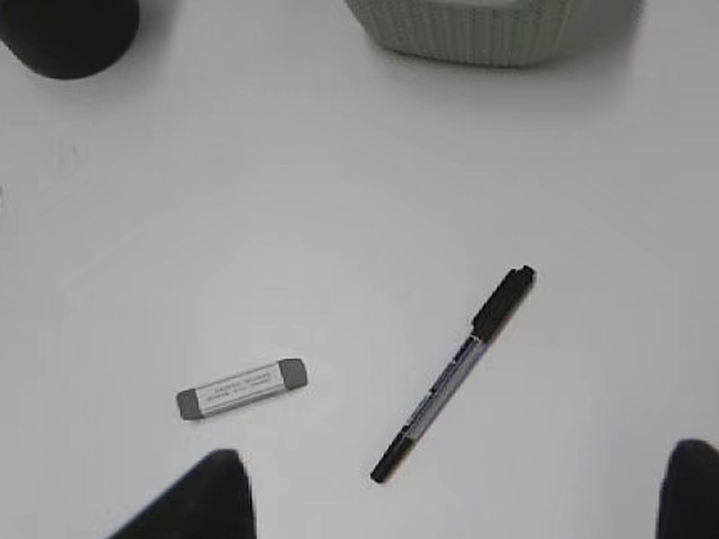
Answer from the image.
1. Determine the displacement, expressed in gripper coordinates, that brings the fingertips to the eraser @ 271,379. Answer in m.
left 0.093 m, down 0.120 m and forward 0.278 m
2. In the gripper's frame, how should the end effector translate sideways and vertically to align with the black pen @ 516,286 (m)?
right 0.035 m and down 0.080 m
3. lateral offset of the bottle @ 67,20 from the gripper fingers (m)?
left 0.202 m
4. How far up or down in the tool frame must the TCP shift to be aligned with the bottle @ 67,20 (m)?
up 0.046 m
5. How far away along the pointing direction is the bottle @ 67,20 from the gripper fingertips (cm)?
roughly 37.6 cm
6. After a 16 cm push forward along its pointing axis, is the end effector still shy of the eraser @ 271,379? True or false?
true
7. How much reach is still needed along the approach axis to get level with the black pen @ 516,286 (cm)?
roughly 30.5 cm
